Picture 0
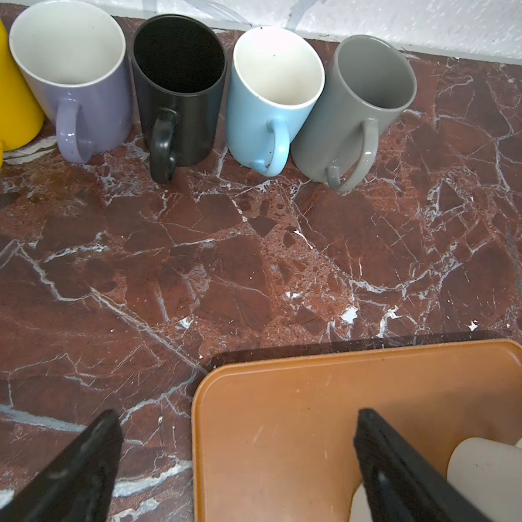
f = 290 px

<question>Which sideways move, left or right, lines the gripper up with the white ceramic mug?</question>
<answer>Right</answer>
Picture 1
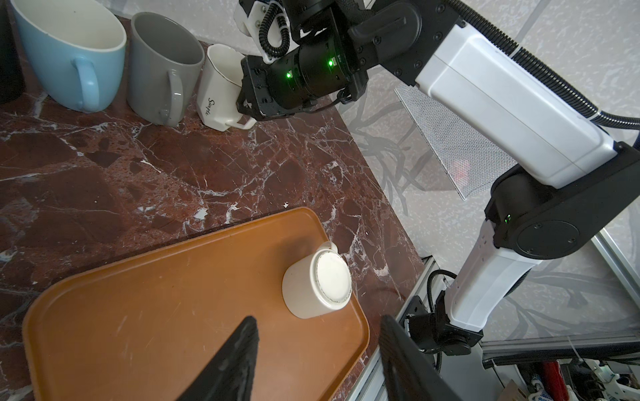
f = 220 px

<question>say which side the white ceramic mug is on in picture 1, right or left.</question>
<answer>Left</answer>
